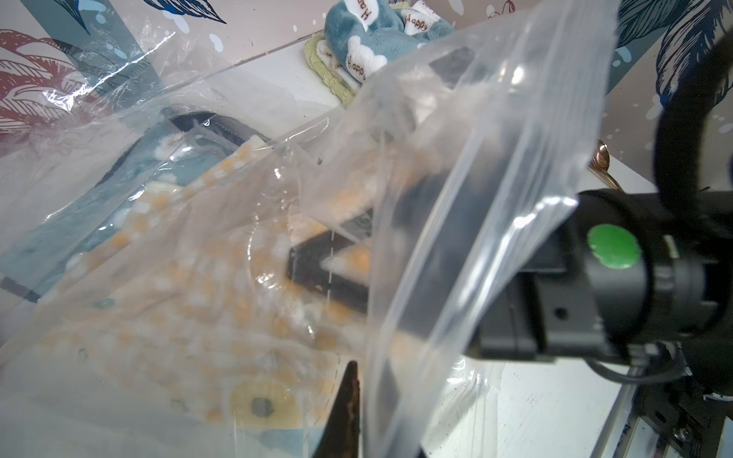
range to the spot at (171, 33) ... 41 cm
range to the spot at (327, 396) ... 21 cm
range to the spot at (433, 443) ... 24 cm
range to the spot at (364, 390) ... 8 cm
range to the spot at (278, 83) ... 44 cm
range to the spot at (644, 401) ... 27 cm
